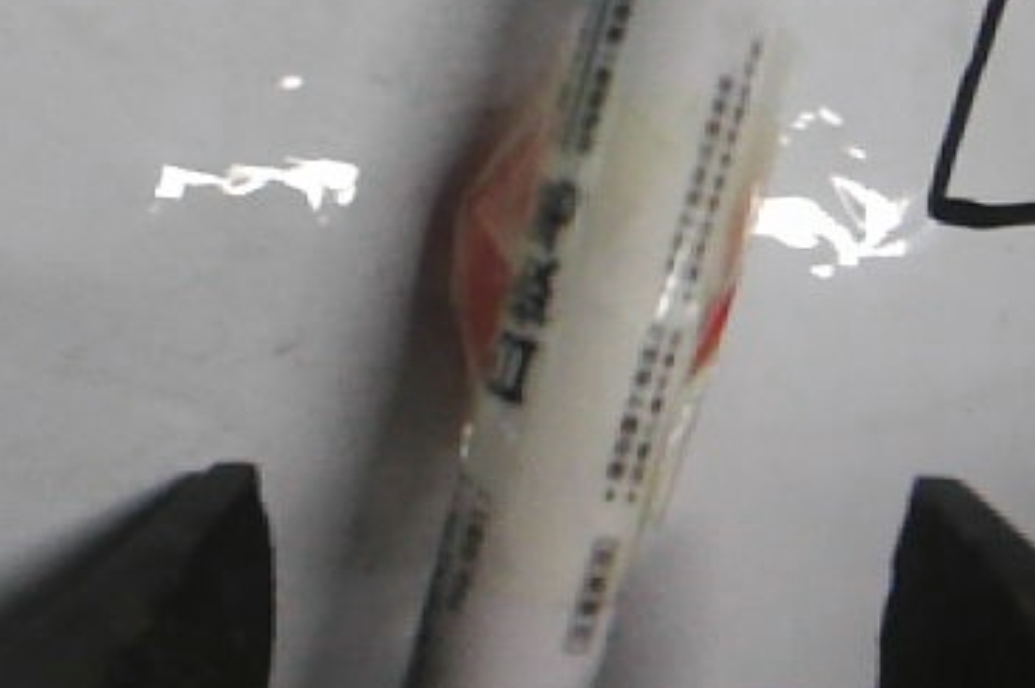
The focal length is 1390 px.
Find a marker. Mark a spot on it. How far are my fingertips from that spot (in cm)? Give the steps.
Where the fingertips would meet: at (579, 570), depth ≈ 11.6 cm
Marker: at (619, 201), depth ≈ 11.5 cm
Forward = object depth − fingertip depth = 11.5 − 11.6 = -0.1 cm
Right of the fingertips ≈ 0.3 cm
Down from the fingertips ≈ -3.1 cm
Straight-line distance = √(forward² + right² + down²) = √((-0.1)² + 0.3² + (-3.1)²) = 3.1 cm
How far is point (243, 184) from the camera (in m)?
0.124
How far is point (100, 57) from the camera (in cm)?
11.6
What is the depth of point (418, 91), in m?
0.130
